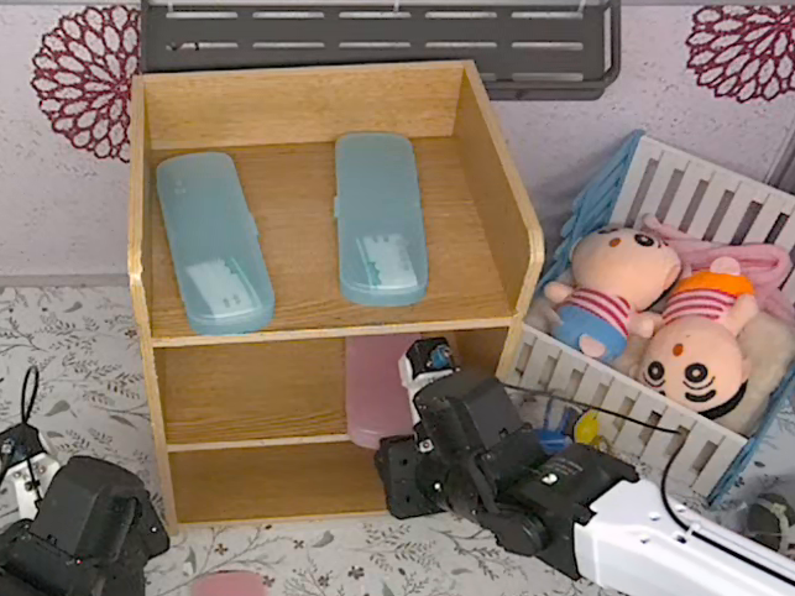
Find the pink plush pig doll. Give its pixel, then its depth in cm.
(618, 273), 105.0 cm
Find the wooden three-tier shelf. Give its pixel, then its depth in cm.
(281, 221), 84.0 cm
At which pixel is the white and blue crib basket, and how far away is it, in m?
(685, 303), 1.036 m
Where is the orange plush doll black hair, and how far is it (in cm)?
(709, 349), 98.5 cm
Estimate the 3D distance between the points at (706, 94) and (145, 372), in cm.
76.1
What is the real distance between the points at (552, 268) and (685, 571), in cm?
65.0
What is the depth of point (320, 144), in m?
0.894
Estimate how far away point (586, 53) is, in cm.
95.8
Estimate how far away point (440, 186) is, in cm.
87.6
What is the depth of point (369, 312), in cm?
77.0
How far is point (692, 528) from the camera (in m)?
0.546
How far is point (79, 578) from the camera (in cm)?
63.0
